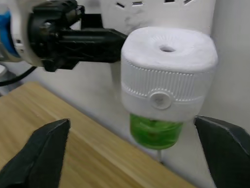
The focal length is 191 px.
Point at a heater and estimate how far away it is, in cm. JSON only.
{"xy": [167, 70], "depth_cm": 9.8}
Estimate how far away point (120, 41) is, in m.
0.15
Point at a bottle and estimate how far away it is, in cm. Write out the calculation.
Position in the image: (153, 130)
Endpoints: (130, 129), (178, 138)
Apparent size = sqrt((178 - 130)^2 + (138 - 129)^2) = 49 px
True size ≈ 3.7 cm
Depth = focal length * true size / apparent size = 191 * 3.7 / 49 = 14.4 cm
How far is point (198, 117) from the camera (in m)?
0.10
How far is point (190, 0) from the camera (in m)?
0.13
